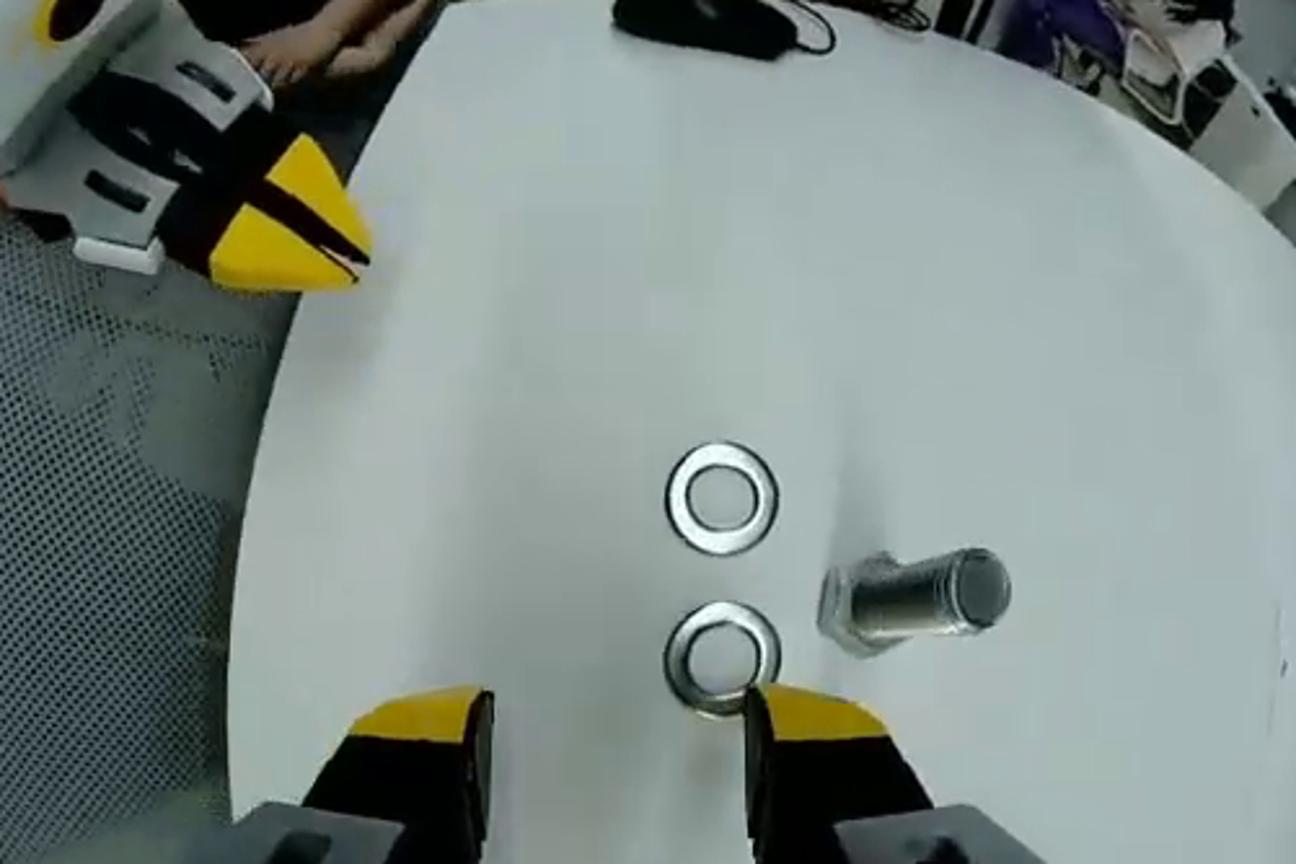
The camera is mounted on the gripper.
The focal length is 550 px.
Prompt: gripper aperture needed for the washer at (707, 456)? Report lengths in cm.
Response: 3.7

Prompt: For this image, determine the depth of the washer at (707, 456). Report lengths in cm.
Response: 17.6

